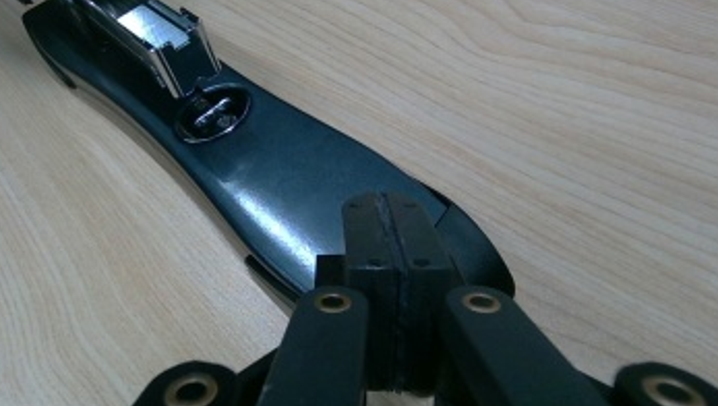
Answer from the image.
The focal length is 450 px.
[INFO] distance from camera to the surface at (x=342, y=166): 13.4 centimetres
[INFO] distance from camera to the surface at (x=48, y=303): 13.4 centimetres
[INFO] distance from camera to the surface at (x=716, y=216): 13.0 centimetres
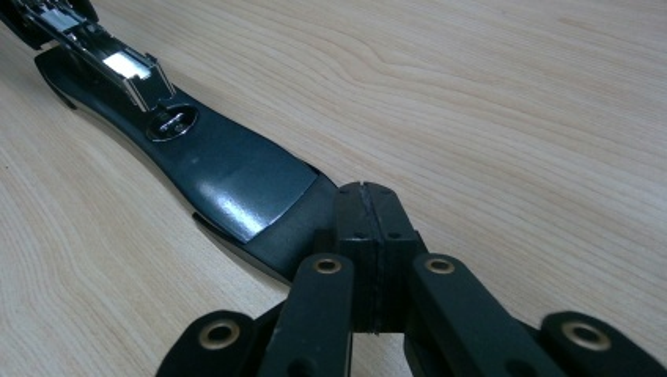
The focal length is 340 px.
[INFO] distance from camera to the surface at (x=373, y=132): 18.2 centimetres
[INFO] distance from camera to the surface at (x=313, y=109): 19.6 centimetres
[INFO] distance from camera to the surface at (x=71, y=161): 18.5 centimetres
